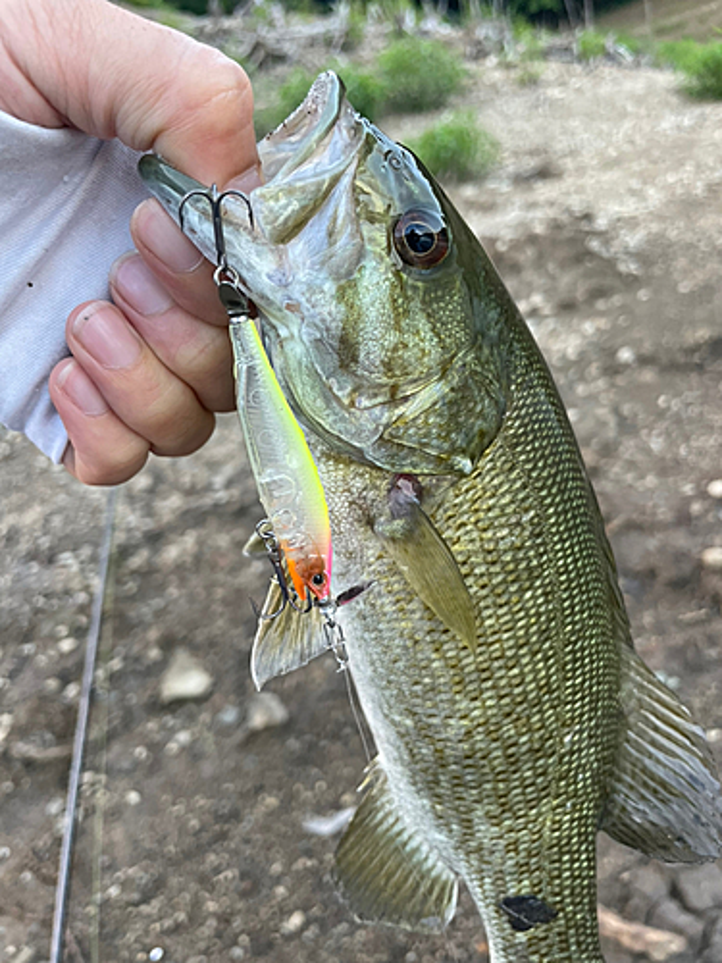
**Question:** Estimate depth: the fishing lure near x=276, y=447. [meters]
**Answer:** Roughly 0.253 meters from the viewpoint.

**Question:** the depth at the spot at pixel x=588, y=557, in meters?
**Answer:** I'd estimate 0.299 meters.

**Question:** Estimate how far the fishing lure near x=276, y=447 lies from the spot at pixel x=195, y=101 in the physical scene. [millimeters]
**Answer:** Looks like 87 millimeters.

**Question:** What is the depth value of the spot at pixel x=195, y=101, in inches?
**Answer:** 10.8 inches, roughly.

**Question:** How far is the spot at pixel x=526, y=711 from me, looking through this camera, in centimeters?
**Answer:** 29.6 centimeters.

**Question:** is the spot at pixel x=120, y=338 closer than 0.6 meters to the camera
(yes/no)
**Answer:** yes

